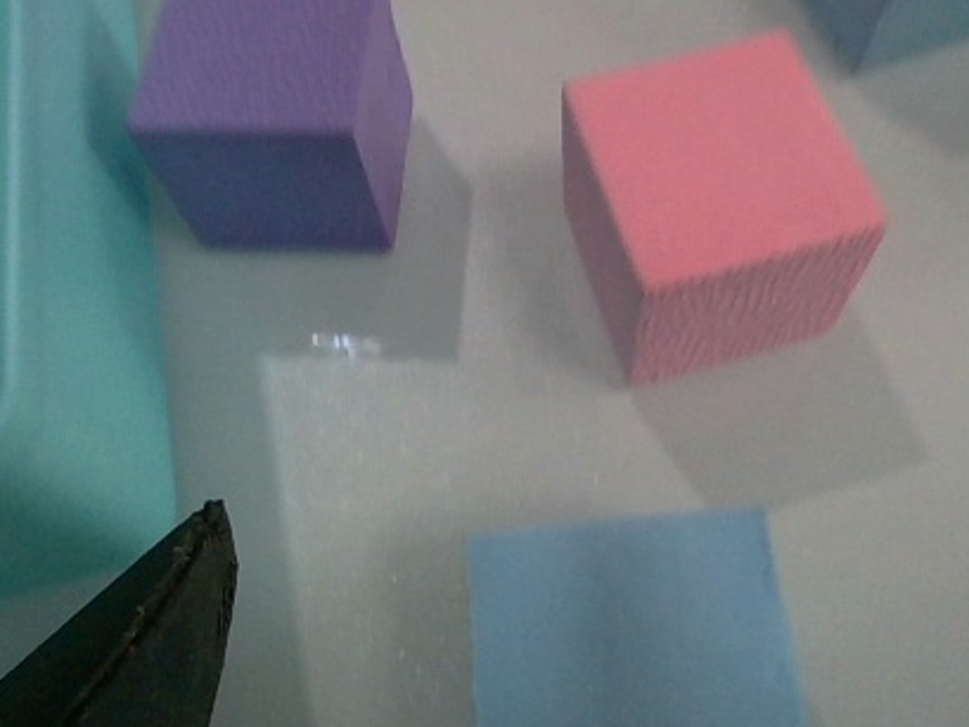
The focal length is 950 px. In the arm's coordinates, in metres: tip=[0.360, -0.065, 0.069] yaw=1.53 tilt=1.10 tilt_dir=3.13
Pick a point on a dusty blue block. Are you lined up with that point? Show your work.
Dusty blue block: at (640, 721)
Going straight down, the gripper lands at: (565, 676)
Error right in the image ~ 0.014 m
Error up in the image ~ -0.007 m
Image right, in the arm's axes = (cos(yaw), sin(yaw)) = (cos(1.53), sin(1.53)) = (0.041, 0.999)
Image up, in the arm's axes = (-sin(yaw), cos(yaw)) = (-0.999, 0.041)
Move = error right * image right + error up * image up = 0.014 * (0.041, 0.999) + (-0.007) * (-0.999, 0.041) = (0.008, 0.014) m
Target = tip + move = (0.360, -0.065) + (0.008, 0.014) = (0.368, -0.051) m
Distance to move = sqrt(0.008**2 + 0.014**2) = 0.016 m
Lined up (within 0.02 m)? 0.016 < 0.02, so yes
